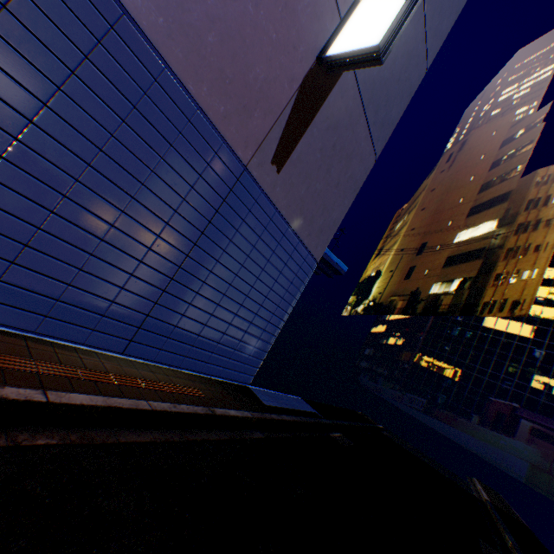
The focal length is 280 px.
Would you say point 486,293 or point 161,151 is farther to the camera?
point 486,293

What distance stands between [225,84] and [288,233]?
3.73 m

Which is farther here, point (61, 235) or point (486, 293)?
point (486, 293)

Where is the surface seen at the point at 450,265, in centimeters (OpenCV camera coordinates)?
(1757, -118, 2805)

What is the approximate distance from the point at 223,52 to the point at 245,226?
10.5 feet

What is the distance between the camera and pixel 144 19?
12.9 feet

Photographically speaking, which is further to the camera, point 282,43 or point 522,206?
point 522,206

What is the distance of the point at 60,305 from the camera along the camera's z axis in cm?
425

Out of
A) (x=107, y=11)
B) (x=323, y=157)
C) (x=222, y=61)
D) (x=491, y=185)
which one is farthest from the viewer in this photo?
(x=491, y=185)

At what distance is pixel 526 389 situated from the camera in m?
78.4

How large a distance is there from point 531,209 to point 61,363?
3021 centimetres

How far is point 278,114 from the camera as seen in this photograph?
620 cm

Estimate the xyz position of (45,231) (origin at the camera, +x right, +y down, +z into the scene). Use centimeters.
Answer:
(-321, -63, 385)

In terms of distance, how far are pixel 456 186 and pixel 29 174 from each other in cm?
4395

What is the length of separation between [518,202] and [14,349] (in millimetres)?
32320

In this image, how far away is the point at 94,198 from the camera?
415 centimetres

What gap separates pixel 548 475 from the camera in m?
67.7

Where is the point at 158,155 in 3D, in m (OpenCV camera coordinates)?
(-1.97, -2.03, 4.62)

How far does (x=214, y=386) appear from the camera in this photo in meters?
6.59

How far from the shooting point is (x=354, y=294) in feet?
167

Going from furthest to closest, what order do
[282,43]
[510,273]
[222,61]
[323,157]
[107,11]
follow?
[510,273], [323,157], [282,43], [222,61], [107,11]

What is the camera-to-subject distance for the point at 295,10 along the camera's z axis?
5699mm

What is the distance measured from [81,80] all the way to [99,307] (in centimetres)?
329
